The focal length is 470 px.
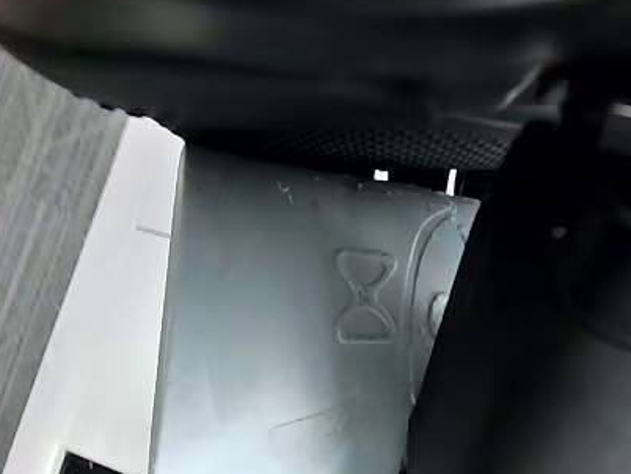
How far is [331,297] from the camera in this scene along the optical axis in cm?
7.8

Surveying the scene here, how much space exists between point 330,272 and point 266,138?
0.023 m

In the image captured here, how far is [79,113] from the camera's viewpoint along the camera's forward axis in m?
0.953

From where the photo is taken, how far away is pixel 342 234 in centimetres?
7.9

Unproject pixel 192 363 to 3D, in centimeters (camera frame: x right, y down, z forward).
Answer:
(-1.9, 2.0, 7.5)

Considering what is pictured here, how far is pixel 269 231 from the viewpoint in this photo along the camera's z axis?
7.8cm

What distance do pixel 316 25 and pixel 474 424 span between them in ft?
0.151

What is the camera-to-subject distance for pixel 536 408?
0.046 meters

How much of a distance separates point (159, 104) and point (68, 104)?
98.0cm

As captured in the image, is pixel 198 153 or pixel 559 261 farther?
pixel 198 153

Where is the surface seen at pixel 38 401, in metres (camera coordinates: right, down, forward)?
(-0.506, 0.305, 0.907)

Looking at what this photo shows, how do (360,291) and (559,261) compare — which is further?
(360,291)

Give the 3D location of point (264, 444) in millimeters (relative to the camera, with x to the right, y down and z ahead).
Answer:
(-8, 34, 75)

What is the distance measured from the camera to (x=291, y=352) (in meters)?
0.076

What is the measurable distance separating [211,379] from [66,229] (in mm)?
996

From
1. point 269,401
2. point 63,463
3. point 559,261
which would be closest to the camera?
point 559,261

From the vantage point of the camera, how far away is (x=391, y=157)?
7.5 centimetres

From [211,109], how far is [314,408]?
47 millimetres

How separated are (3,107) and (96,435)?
55.3cm

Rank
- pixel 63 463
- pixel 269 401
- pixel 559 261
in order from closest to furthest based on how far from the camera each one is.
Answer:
pixel 559 261, pixel 269 401, pixel 63 463

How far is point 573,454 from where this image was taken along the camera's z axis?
45 mm

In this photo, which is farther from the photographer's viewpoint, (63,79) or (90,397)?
(90,397)

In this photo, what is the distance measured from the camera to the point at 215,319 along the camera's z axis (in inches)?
2.99
